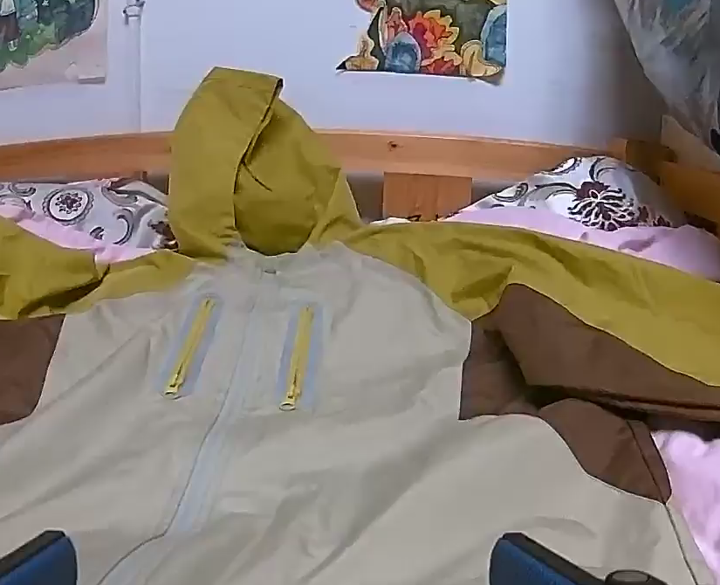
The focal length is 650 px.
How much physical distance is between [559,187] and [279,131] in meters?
0.342

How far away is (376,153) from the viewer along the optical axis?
32.72 inches

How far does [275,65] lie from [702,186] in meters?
0.581

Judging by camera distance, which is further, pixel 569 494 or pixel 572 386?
pixel 572 386

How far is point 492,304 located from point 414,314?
0.074m

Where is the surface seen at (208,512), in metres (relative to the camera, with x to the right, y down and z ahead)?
(-0.084, 0.122, 0.339)

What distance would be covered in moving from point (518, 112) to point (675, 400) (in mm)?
620

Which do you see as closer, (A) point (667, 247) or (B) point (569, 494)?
(B) point (569, 494)

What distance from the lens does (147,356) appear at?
504 mm

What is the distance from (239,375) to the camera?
0.505 metres

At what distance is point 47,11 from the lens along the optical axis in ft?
2.760

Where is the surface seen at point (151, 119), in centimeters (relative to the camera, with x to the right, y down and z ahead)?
(-29.8, -26.1, 88.9)

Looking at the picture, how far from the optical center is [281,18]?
2.801 feet

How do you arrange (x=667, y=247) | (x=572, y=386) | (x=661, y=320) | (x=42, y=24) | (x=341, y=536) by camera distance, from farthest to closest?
1. (x=42, y=24)
2. (x=667, y=247)
3. (x=661, y=320)
4. (x=572, y=386)
5. (x=341, y=536)

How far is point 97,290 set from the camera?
63.9 centimetres

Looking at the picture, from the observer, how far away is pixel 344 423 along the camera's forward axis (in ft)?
1.438

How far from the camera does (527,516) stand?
1.017ft

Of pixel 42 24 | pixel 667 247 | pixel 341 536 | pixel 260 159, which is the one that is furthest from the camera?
pixel 42 24

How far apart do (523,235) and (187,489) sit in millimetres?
400

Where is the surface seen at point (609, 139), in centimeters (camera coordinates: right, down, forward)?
(36.7, -23.1, 88.2)

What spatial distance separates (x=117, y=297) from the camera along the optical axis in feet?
2.038

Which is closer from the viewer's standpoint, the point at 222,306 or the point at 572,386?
the point at 572,386

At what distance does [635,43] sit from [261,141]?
1.523 feet
